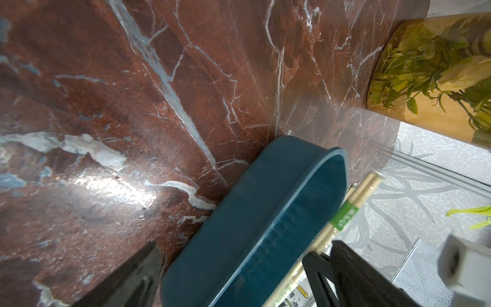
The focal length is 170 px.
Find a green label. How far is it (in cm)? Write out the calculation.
Location: (348, 210)
Edges: (334, 227), (353, 204)
Apparent span = √((353 - 334)² + (227 - 204)²) = 30 px
True span ≈ 2.6 cm
Depth = focal length × true span / apparent span = 170 × 2.6 / 30 = 14.7 cm
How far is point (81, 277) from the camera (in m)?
0.13
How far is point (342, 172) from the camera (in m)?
0.20
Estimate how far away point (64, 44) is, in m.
0.08
